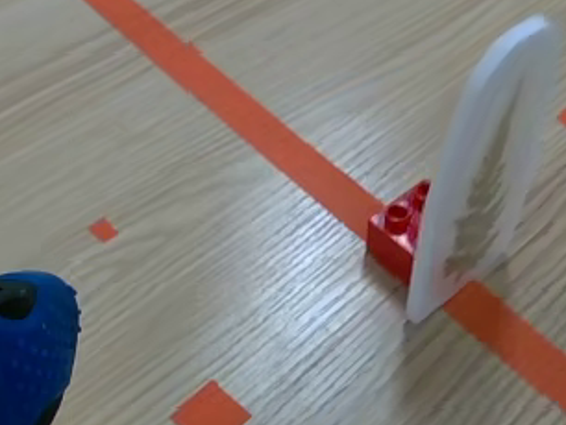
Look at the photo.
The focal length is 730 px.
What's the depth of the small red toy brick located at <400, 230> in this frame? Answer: 27.3 cm.
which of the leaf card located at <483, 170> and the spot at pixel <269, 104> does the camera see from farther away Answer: The spot at pixel <269, 104>.
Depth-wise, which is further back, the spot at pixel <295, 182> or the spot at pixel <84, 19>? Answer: The spot at pixel <84, 19>.
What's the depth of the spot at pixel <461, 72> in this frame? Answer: 35.2 cm.
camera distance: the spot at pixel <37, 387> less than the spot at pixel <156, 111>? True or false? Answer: True.
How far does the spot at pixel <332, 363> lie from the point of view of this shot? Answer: 25.5 cm.
